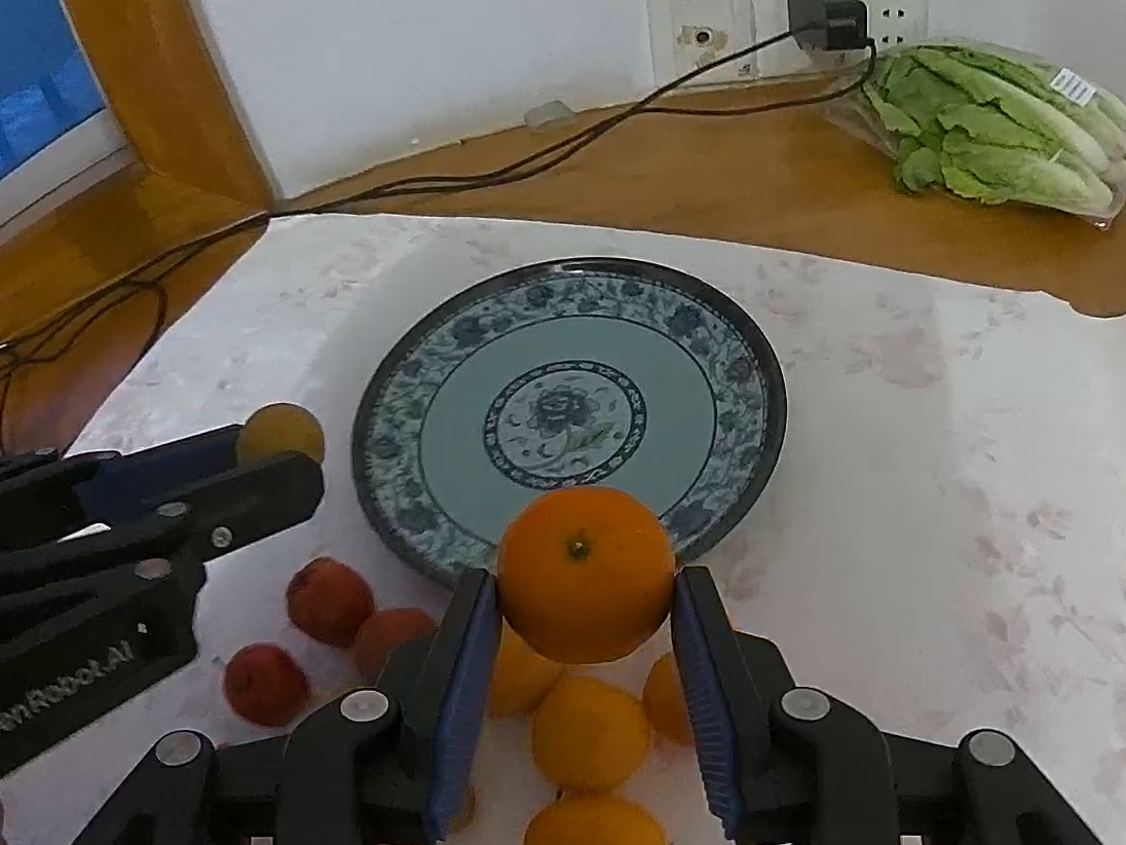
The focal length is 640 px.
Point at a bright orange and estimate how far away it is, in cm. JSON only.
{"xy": [585, 565], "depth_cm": 11.2}
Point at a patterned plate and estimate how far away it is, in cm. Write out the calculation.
Location: (596, 370)
Opposite edges: (355, 435), (784, 395)
Size in pixels = √((784 - 355)² + (435 - 395)²) = 431 px
Physical size ≈ 17.4 cm
Depth = focal length · physical size / size in pixels = 640 · 17.4 / 431 = 25.8 cm
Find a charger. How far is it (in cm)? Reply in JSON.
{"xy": [830, 23], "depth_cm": 36.4}
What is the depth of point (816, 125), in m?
0.410
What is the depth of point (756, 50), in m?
0.445
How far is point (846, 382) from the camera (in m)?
0.256
